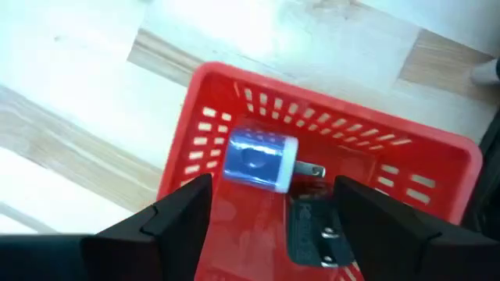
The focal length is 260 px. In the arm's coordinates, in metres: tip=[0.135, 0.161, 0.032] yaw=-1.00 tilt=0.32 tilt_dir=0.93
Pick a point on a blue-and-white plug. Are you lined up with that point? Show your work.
Blue-and-white plug: pixel (262, 164)
Going straight down, the gripper lands at: (275, 182)
Offset right in the image ≈ -0.005 m
Offset up in the image ≈ 0.008 m
Image right, in the arm's axes = (cos(yaw), sin(yaw)) = (cos(-1.00), sin(-1.00)) = (0.540, -0.841)
Image up, in the arm's axes = (-sin(yaw), cos(yaw)) = (0.841, 0.540)
Move = offset right × image right + offset up × image up = -0.005 × (0.540, -0.841) + 0.008 × (0.841, 0.540) = (0.004, 0.009) m
New position = tip + move = (0.135, 0.161) + (0.004, 0.009) = (0.139, 0.170) m
Distance to move = √(0.004² + 0.009²) = 0.010 m
Lined up (within 0.02 m)? 0.010 < 0.02, so yes
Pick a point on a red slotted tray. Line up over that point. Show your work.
Red slotted tray: pixel (437, 160)
Going straight down, the gripper lands at: (275, 182)
Offset right in the image ≈ 0.066 m
Offset up in the image ≈ 0.012 m
Image right, in the arm's axes = (cos(yaw), sin(yaw)) = (cos(-1.00), sin(-1.00)) = (0.540, -0.841)
Image up, in the arm's axes = (-sin(yaw), cos(yaw)) = (0.841, 0.540)
Move = offset right × image right + offset up × image up = 0.066 × (0.540, -0.841) + 0.012 × (0.841, 0.540) = (0.046, -0.049) m
New position = tip + move = (0.135, 0.161) + (0.046, -0.049) = (0.181, 0.112) m
Distance to move = √(0.046² + (-0.049)²) = 0.067 m
Lined up already (within 0.02 m)? 0.067 ≥ 0.02, so no
